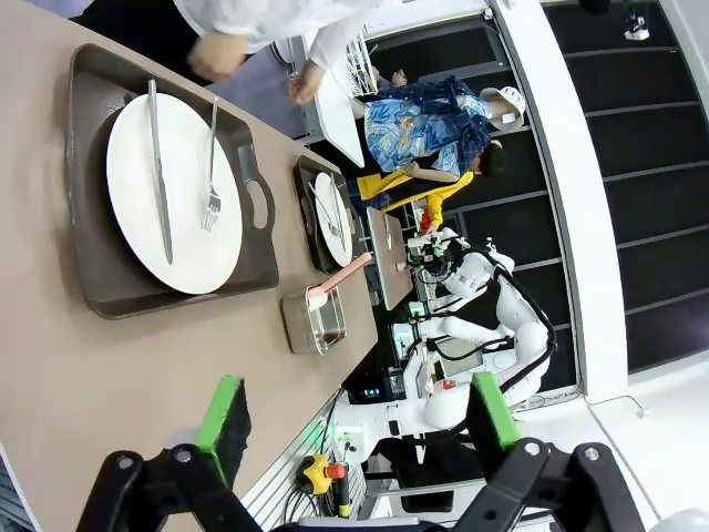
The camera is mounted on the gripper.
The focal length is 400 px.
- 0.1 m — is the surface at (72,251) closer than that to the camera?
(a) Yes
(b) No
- b
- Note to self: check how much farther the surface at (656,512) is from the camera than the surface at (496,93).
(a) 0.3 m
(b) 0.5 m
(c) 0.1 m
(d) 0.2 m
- a
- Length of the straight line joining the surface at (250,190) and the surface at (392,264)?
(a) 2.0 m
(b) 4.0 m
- a
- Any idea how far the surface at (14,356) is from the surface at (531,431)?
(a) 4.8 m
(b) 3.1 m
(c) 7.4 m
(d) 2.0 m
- a
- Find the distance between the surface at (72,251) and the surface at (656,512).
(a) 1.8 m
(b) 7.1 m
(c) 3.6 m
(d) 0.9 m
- c
